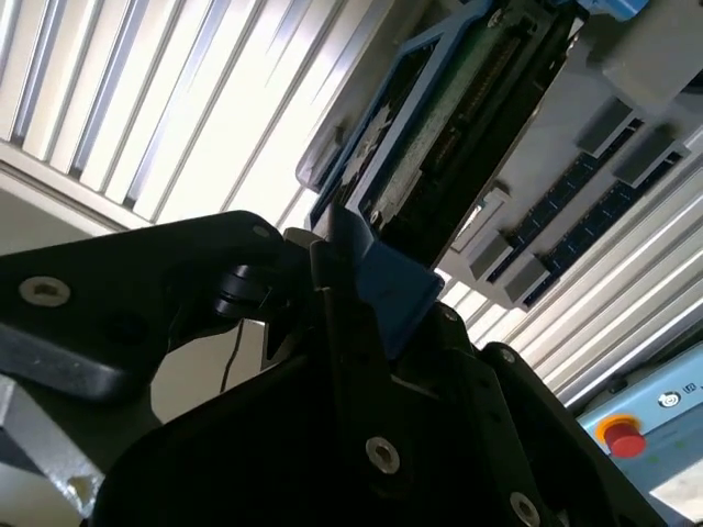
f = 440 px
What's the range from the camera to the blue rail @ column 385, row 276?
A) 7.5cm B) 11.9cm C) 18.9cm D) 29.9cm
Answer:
B
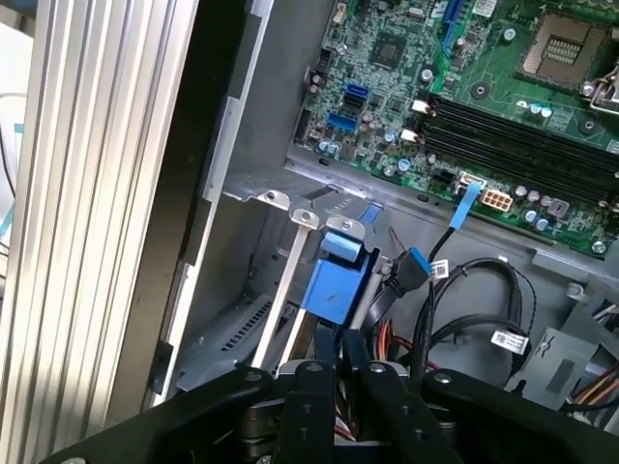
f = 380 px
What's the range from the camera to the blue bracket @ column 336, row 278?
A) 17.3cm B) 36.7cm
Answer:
A
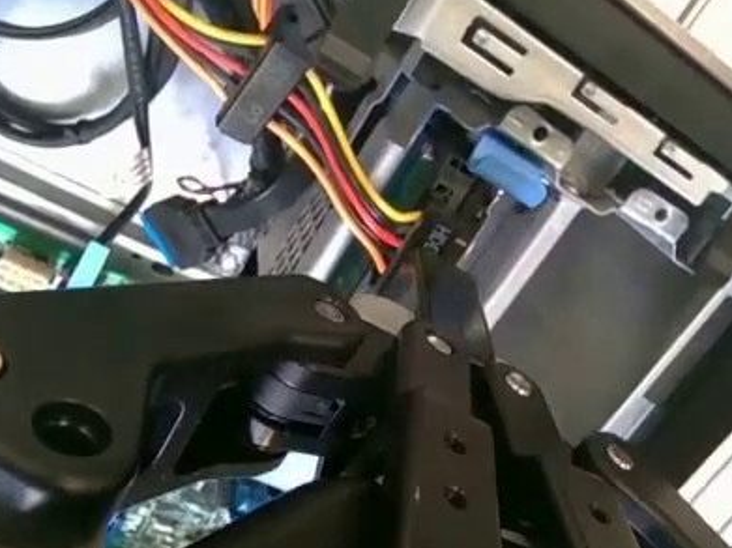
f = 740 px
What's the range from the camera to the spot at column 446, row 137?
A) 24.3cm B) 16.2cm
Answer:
B
